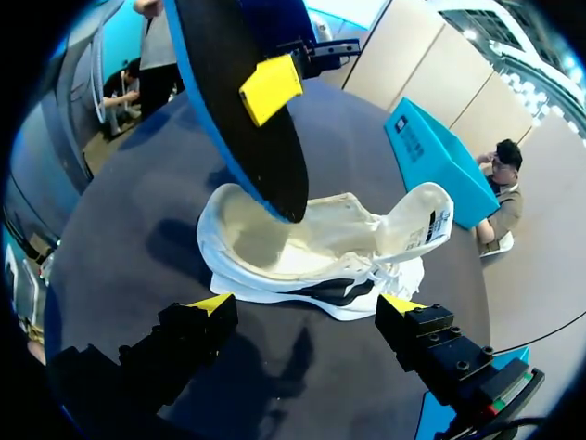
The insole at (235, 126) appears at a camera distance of 68 millimeters.
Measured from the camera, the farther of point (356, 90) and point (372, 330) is point (356, 90).
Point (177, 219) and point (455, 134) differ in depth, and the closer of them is point (177, 219).
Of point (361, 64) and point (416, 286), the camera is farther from point (361, 64).
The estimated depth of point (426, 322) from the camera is 57 millimeters.
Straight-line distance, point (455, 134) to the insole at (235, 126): 2729 millimeters.
